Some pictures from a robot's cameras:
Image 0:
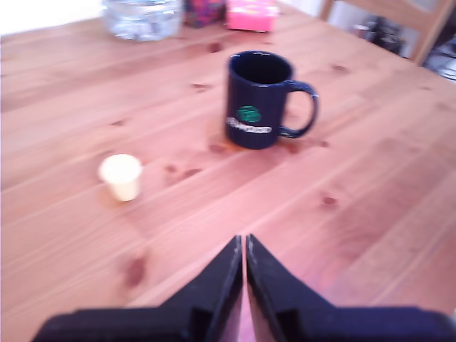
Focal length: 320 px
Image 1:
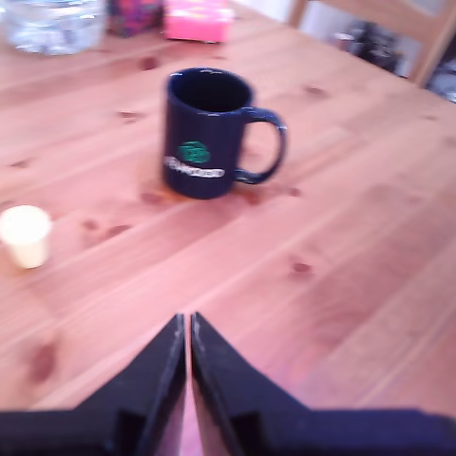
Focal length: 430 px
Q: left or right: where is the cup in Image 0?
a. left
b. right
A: a
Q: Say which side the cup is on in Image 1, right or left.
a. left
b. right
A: a
